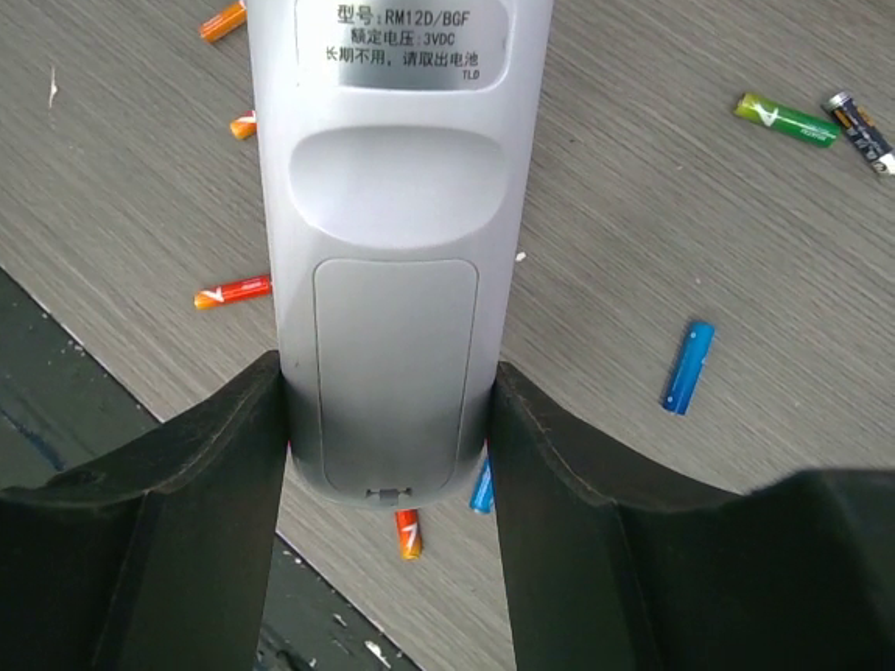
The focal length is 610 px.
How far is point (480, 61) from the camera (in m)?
0.082
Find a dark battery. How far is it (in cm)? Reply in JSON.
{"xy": [841, 106], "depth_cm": 26.1}
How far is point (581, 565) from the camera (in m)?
0.067
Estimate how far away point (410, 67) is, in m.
0.081
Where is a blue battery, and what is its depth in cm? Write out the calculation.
Position in the image: (699, 337)
Edges: (673, 411), (704, 323)
Span in the image = √((704 − 673)² + (411 − 323)²) = 93 px
Actual span ≈ 4.2 cm
Distance from the camera = focal length × actual span ÷ span in the image = 610 × 4.2 ÷ 93 = 27.5 cm
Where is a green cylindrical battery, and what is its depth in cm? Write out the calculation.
Position in the image: (761, 111)
Edges: (739, 102), (834, 138)
Span in the image = √((834 − 739)² + (138 − 102)²) = 102 px
Actual span ≈ 4.2 cm
Distance from the camera = focal length × actual span ÷ span in the image = 610 × 4.2 ÷ 102 = 25.1 cm
